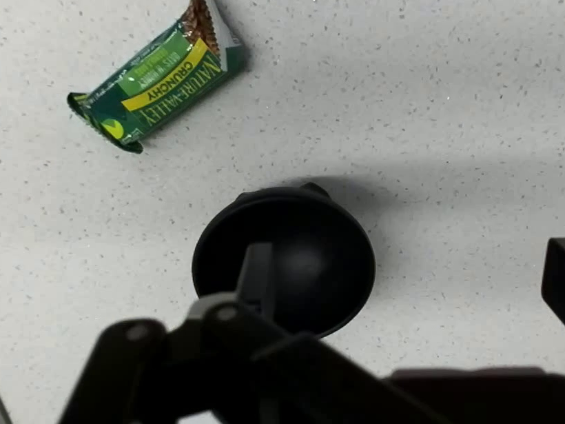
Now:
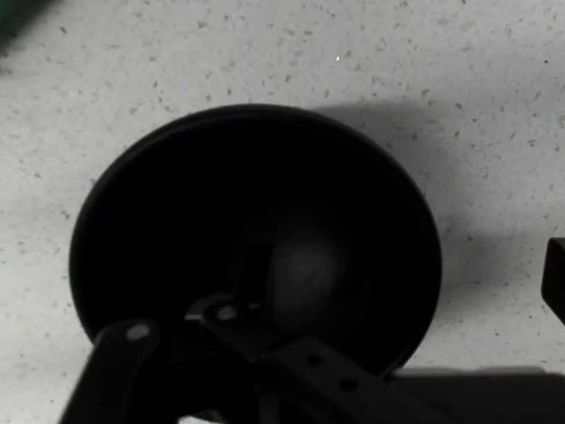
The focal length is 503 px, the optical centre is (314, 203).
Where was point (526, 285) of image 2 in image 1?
[432, 280]
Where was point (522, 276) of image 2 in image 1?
[430, 275]
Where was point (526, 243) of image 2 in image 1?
[433, 257]
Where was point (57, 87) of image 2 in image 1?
[179, 155]
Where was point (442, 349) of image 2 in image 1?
[381, 313]
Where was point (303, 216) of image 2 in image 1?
[307, 236]
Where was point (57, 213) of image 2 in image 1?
[167, 220]
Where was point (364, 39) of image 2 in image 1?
[348, 144]
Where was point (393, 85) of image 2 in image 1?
[362, 167]
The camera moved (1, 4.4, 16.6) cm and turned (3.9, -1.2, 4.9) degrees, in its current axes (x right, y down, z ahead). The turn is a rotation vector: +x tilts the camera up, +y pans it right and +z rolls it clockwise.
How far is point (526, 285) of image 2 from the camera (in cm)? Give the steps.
Match in image 1: (432, 280)
Lens distortion: small
Without the rotation = (432, 280) rotated by (-3.9, 1.2, -4.9) degrees = (452, 305)
Disparity in x = 452 - 526 = -74 px
Pixels from centre = 452 - 314 = 138 px
Depth = (focal length * move right - pixels from centre * move ahead) / disparity = (503 * 1 - 138 * 16.6) / (-74) = (503 - 2290.8) / (-74) = -1787.8 / (-74) = 24.2 cm
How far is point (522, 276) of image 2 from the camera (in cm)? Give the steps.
Match in image 1: (430, 275)
Lens distortion: small
Without the rotation = (430, 275) rotated by (-3.9, 1.2, -4.9) degrees = (450, 300)
Disparity in x = 450 - 522 = -72 px
Pixels from centre = 450 - 314 = 136 px
Depth = (focal length * move right - pixels from centre * move ahead) / disparity = (503 * 1 - 136 * 16.6) / (-72) = (503 - 2257.6) / (-72) = -1754.6 / (-72) = 24.4 cm
